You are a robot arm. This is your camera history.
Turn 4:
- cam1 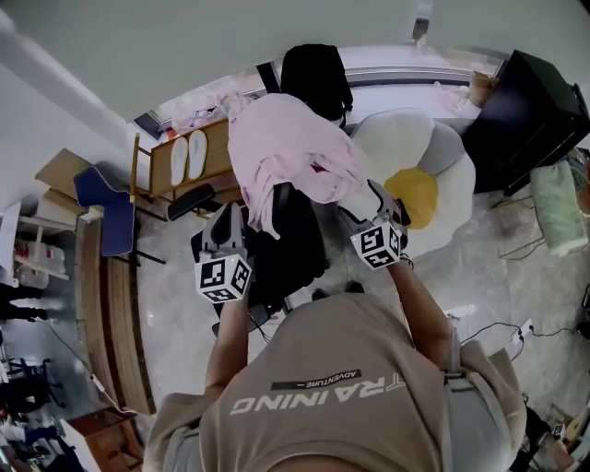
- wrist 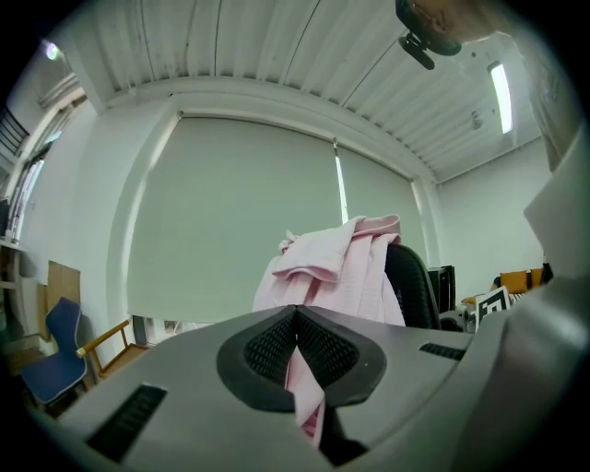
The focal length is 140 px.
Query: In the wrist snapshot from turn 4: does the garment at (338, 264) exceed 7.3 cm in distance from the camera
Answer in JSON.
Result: {"estimate": true}
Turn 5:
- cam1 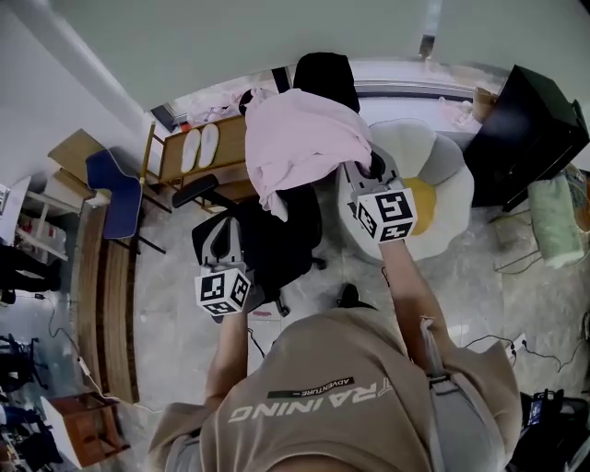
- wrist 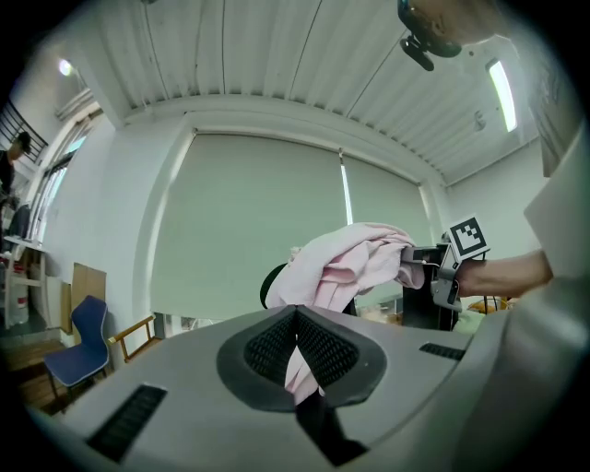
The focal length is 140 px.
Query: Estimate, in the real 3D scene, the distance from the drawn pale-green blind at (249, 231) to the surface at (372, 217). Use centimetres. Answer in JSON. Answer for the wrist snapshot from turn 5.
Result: {"estimate_cm": 134.3}
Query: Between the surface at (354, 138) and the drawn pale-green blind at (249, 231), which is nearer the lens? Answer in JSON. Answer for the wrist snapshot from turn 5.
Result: {"estimate": "drawn pale-green blind at (249, 231)"}
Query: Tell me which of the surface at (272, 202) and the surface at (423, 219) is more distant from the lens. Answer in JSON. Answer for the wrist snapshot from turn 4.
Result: {"estimate": "surface at (423, 219)"}
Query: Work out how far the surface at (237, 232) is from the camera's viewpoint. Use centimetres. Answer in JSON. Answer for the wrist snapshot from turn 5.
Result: {"estimate_cm": 107.3}
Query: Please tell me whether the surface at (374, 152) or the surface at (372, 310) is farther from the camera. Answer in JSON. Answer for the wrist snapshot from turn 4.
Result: {"estimate": "surface at (374, 152)"}
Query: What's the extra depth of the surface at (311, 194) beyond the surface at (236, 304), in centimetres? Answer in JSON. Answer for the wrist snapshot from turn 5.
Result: {"estimate_cm": 38.3}
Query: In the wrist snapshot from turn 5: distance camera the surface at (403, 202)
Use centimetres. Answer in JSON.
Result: {"estimate_cm": 173.9}
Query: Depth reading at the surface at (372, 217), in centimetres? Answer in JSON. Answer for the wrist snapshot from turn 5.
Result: {"estimate_cm": 148.6}
